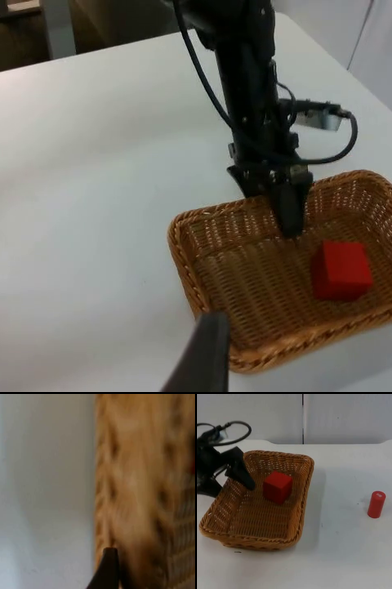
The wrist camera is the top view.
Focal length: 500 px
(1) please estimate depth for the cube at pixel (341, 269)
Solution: I'd say 540mm.
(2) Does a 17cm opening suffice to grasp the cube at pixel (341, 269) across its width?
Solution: yes
